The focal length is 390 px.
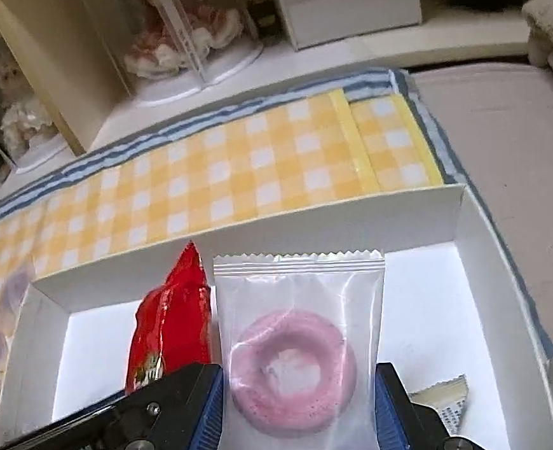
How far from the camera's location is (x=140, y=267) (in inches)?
9.49

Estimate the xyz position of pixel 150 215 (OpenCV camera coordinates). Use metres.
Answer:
(-0.103, -0.009, 0.312)

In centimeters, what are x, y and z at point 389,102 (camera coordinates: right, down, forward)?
(9.3, -10.4, 30.8)

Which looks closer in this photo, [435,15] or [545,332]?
[545,332]

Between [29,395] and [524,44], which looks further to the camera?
[524,44]

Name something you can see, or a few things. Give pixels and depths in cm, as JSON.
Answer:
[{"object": "small white sachet", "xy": [443, 396], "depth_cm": 14.9}, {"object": "white tray", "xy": [478, 237], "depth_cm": 18.4}, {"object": "yellow checked cloth", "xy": [240, 161], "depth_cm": 31.1}, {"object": "pink donut", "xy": [294, 374], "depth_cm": 11.2}]

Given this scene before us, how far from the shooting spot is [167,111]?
0.421 meters

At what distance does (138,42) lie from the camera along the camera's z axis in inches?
17.41

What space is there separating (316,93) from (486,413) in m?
0.282

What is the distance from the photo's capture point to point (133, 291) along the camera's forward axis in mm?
255

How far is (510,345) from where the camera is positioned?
152mm

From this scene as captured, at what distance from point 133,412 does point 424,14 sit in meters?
0.531

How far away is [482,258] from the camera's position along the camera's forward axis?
18.2 centimetres

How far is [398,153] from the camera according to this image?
0.276m

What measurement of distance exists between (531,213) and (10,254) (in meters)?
0.482

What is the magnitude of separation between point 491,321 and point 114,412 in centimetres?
17.7

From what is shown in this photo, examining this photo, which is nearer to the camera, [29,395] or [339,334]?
[339,334]

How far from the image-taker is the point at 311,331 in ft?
0.379
